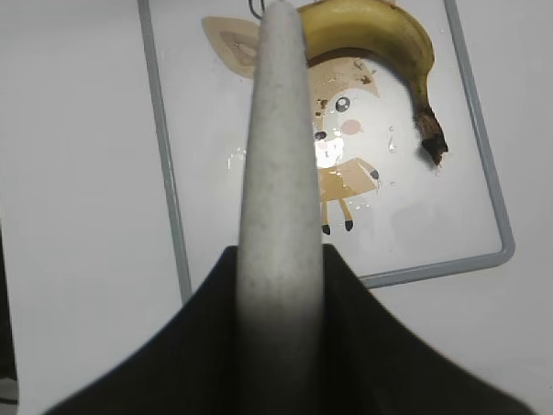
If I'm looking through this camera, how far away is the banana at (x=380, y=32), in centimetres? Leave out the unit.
28.8
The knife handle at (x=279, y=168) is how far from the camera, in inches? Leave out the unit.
4.0
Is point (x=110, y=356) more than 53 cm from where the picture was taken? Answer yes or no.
no
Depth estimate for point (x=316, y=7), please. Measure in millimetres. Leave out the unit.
287
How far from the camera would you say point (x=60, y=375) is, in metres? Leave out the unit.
0.322
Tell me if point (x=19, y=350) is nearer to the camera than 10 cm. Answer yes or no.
no
